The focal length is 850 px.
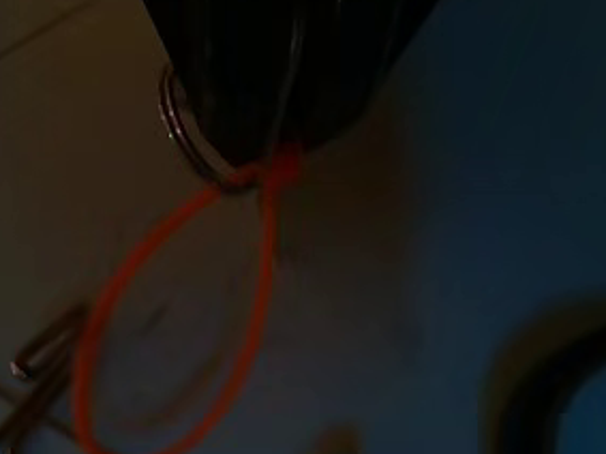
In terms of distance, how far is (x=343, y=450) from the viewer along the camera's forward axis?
0.118m

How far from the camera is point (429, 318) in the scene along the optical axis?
12.7 cm

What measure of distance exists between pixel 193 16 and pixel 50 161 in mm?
61

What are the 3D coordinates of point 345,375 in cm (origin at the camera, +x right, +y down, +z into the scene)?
(0.6, 2.1, 12.2)

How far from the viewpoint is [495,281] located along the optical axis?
0.428ft

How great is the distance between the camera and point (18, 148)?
0.130 m

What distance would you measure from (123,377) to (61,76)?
0.051 metres

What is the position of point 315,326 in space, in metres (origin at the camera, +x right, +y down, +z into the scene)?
(0.001, 0.014, 0.124)

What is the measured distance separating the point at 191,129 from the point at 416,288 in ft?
0.139

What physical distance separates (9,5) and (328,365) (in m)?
0.080

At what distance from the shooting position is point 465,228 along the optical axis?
0.436 feet

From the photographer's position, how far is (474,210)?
13.4 cm

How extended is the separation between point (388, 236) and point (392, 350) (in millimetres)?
17

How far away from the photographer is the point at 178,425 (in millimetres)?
117

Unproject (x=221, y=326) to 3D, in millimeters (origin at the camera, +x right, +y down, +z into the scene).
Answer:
(-12, 14, 123)

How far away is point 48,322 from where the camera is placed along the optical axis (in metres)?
0.120

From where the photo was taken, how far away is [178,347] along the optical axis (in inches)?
4.76
